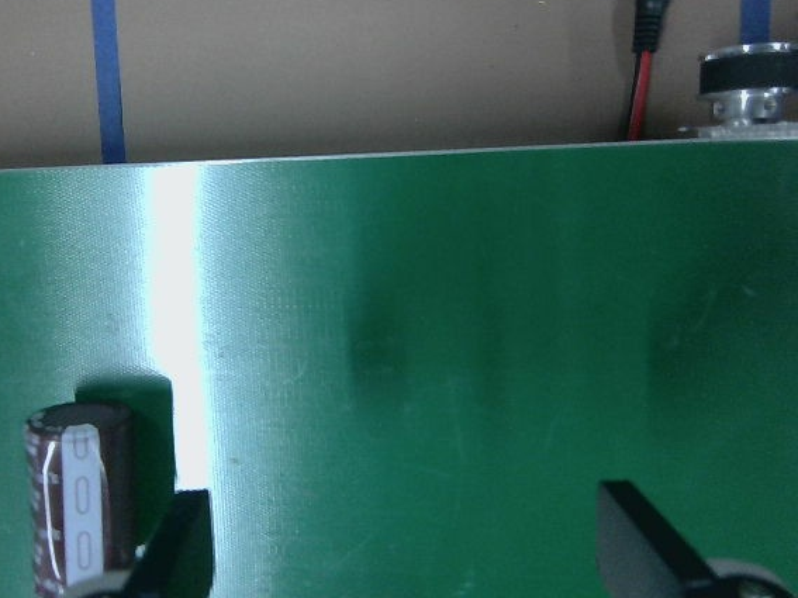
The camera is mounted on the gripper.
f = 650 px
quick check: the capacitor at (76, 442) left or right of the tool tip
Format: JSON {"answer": "left"}
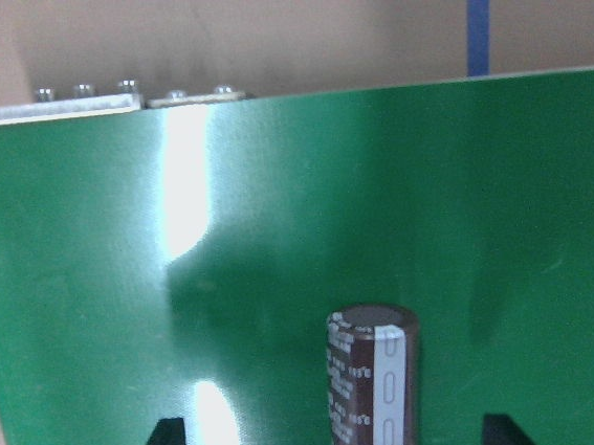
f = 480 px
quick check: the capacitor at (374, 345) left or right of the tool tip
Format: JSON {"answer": "right"}
